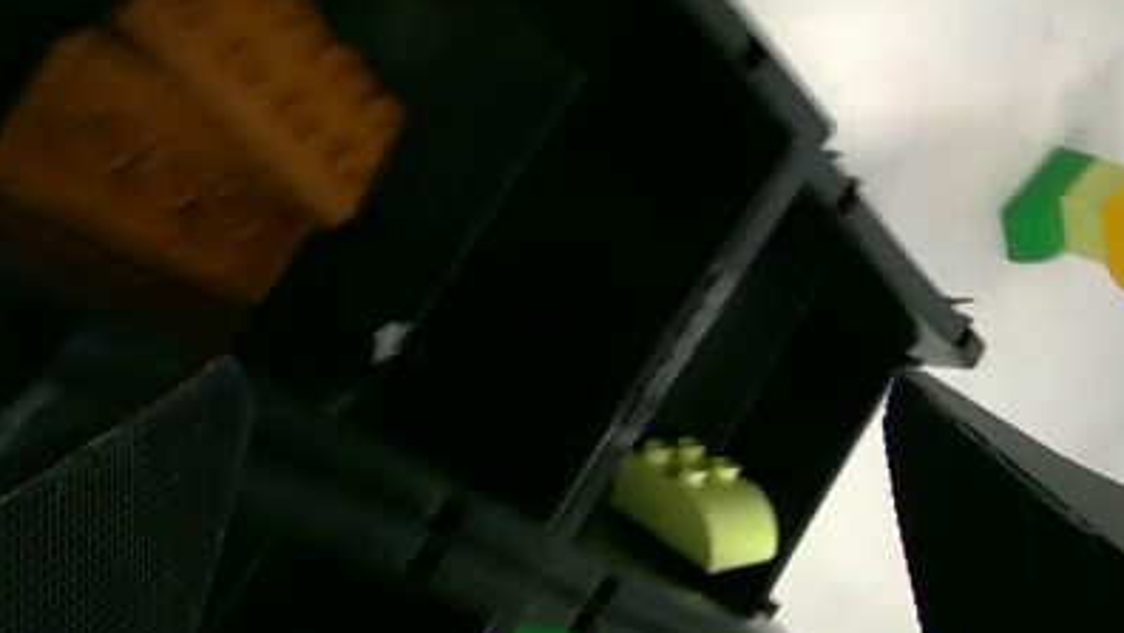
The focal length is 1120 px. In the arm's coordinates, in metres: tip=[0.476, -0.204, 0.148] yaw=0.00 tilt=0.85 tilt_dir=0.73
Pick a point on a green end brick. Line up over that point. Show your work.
Green end brick: pixel (1028, 214)
Where the gripper would land: (233, 186)
Offset right in the image ≈ 0.355 m
Offset up in the image ≈ -0.085 m
Image right, in the arm's axes = (cos(yaw), sin(yaw)) = (cos(0.00), sin(0.00)) = (1.000, 0.000)
Image up, in the arm's axes = (-sin(yaw), cos(yaw)) = (0.000, 1.000)
Move = offset right · image right + offset up · image up = 0.355 · (1.000, 0.000) + (-0.085) · (0.000, 1.000) = (0.355, -0.085) m
New position = tip + move = (0.476, -0.204) + (0.355, -0.085) = (0.831, -0.289) m
Length of the move = √(0.355² + (-0.085)²) = 0.365 m
Lined up before moving (within 0.02 m)? 0.365 ≥ 0.02, so no
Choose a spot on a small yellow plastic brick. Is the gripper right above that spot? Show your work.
Small yellow plastic brick: pixel (682, 495)
Where the gripper would land: (233, 186)
Offset right in the image ≈ 0.129 m
Offset up in the image ≈ -0.125 m
Image right, in the arm's axes = (cos(yaw), sin(yaw)) = (cos(0.00), sin(0.00)) = (1.000, 0.000)
Image up, in the arm's axes = (-sin(yaw), cos(yaw)) = (0.000, 1.000)
Move = offset right · image right + offset up · image up = 0.129 · (1.000, 0.000) + (-0.125) · (0.000, 1.000) = (0.129, -0.125) m
New position = tip + move = (0.476, -0.204) + (0.129, -0.125) = (0.605, -0.329) m
Length of the move = √(0.129² + (-0.125)²) = 0.180 m
Lined up (within 0.02 m)? 0.180 ≥ 0.02, so no
